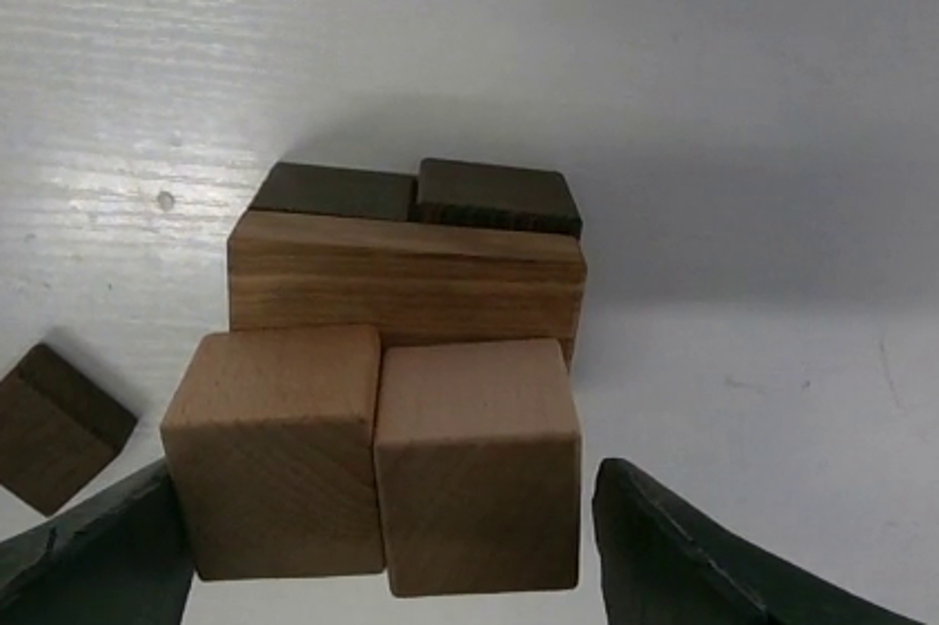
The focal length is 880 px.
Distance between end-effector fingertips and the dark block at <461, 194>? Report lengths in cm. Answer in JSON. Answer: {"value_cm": 5.2}
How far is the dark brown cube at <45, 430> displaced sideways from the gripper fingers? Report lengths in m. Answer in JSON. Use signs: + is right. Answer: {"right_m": -0.081}
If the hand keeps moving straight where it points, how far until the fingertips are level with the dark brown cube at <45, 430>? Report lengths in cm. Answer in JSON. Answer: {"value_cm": 3.3}
